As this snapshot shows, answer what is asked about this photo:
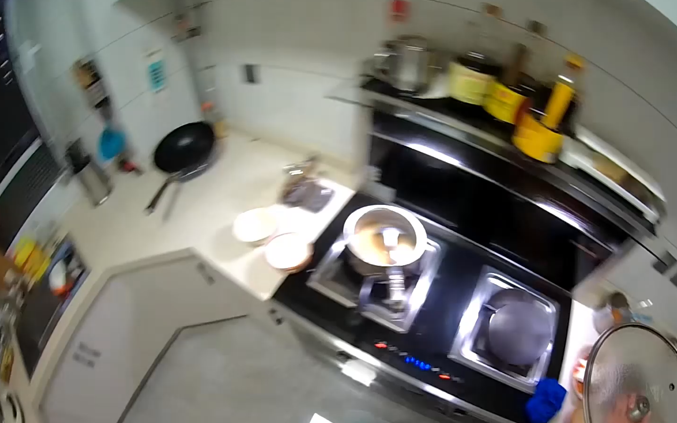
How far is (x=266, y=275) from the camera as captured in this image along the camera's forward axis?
789mm

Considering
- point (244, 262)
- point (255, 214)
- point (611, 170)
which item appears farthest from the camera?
point (255, 214)

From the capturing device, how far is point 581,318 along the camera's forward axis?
0.67 metres

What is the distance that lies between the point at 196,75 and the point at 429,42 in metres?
1.07

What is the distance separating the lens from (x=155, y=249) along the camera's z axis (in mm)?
897

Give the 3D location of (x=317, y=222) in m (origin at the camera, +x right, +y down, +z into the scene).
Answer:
(-0.066, 0.033, 0.920)

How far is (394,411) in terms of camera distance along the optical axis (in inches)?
44.35

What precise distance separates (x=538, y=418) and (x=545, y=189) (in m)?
0.66

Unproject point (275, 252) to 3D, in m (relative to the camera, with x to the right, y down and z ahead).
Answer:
(-0.182, 0.115, 0.820)

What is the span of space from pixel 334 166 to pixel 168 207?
2.243 ft

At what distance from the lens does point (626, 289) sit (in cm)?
70.3

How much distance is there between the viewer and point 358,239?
760 millimetres

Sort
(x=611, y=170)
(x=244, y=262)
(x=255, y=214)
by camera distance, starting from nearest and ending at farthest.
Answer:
(x=611, y=170) < (x=244, y=262) < (x=255, y=214)

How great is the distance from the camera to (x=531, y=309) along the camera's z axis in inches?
27.91

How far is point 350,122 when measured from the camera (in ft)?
2.61

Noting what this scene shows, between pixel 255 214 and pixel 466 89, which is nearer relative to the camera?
pixel 466 89

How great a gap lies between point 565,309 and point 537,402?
1.110ft

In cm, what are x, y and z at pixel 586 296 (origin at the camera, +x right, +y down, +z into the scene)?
(86.9, 26.6, 70.7)

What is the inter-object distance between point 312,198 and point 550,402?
999 mm

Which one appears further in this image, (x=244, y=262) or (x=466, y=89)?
(x=244, y=262)

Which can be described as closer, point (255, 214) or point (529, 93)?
point (529, 93)

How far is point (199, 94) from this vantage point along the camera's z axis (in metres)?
1.17

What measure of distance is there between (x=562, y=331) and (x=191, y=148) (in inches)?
63.12
